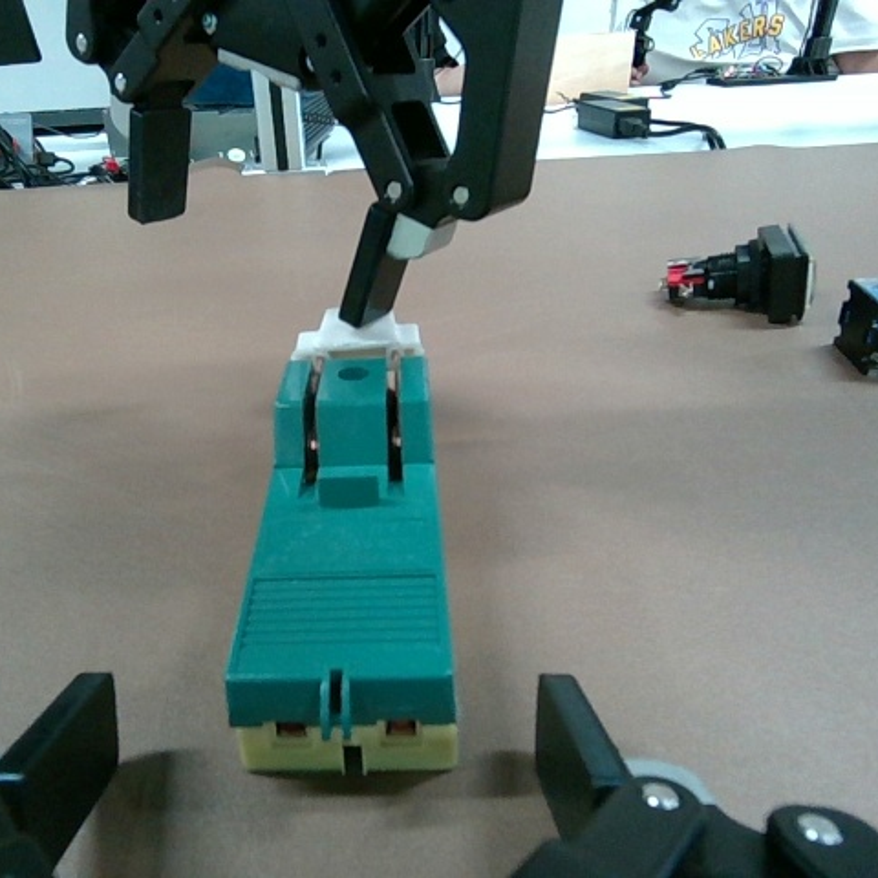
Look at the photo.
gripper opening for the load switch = 4.2 centimetres.
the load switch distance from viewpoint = 15.7 centimetres.
